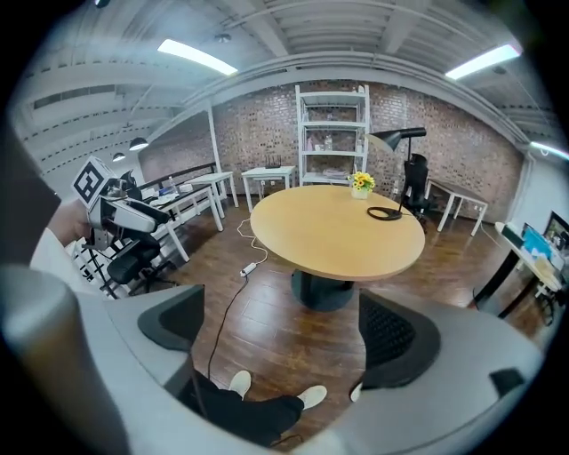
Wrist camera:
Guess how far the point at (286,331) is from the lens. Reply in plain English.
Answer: Looks like 83.0 centimetres.
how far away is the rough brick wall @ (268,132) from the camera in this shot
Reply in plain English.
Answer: About 248.0 centimetres from the camera.
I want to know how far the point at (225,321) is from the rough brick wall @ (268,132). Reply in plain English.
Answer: About 312.8 centimetres apart.
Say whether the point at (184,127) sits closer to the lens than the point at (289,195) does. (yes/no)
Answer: no
